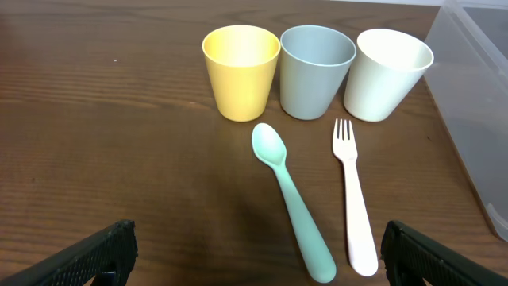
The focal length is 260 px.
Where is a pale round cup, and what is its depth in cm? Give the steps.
Position in the image: (373, 83)
Opposite edges: (378, 120), (399, 31)
Size in pixels = sqrt((399 - 378)**2 + (120 - 31)**2) = 91 px
Actual size ~ 9.9 cm
Depth = focal length * actual size / size in pixels = 260 * 9.9 / 91 = 28.3 cm
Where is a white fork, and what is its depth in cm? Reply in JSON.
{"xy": [362, 254], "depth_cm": 20.2}
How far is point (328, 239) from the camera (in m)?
0.216
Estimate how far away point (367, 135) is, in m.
0.294
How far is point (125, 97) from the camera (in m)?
0.315
